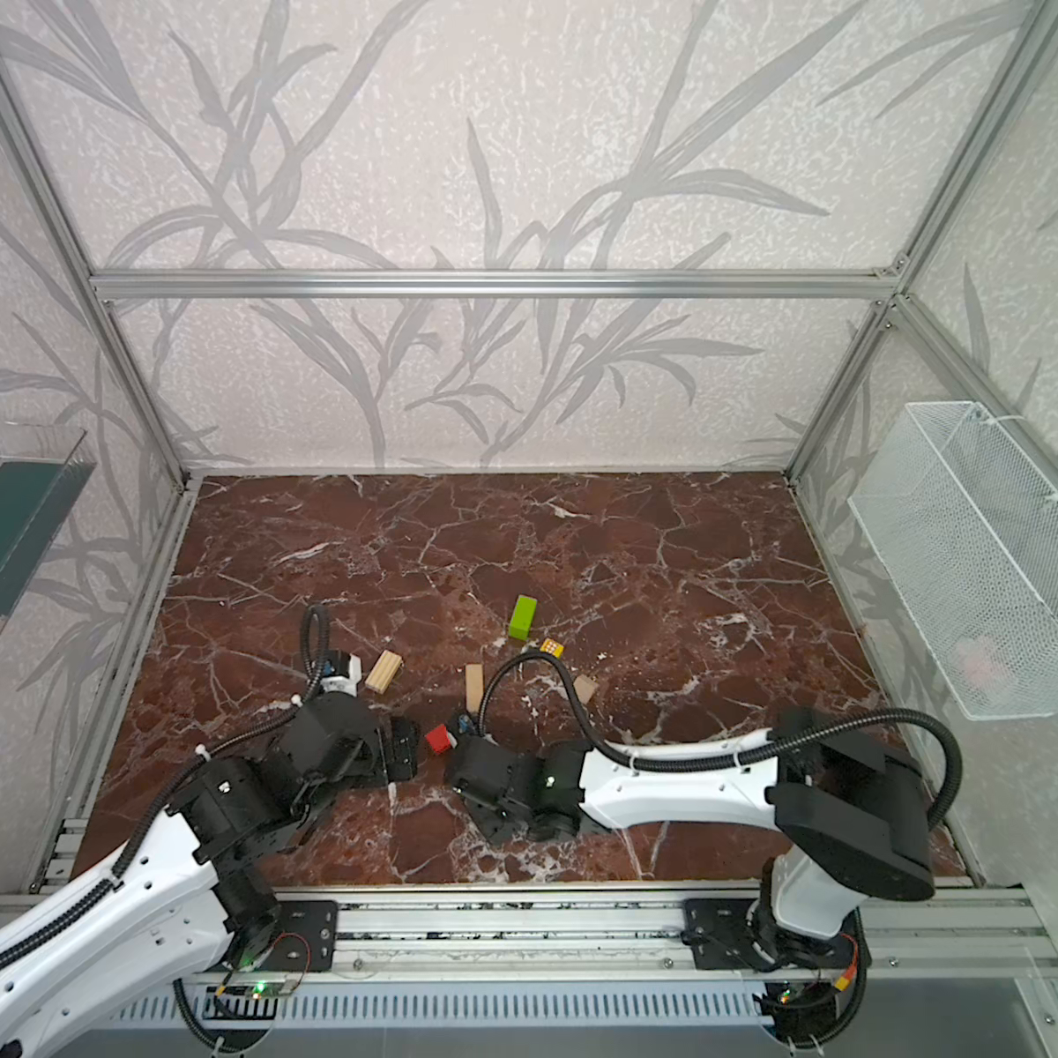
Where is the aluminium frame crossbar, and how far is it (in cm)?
(107, 284), 95.7 cm
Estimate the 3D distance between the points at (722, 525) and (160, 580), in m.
0.99
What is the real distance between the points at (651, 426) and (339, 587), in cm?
64.6
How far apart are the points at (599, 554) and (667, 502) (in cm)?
18.9
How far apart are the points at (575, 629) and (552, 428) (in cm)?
39.5
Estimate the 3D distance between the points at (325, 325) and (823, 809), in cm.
92.1
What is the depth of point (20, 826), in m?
0.84
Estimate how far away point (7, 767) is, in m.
0.82
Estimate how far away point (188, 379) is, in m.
1.12
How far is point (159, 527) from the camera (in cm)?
122.1
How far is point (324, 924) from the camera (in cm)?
75.5
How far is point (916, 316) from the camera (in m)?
0.94
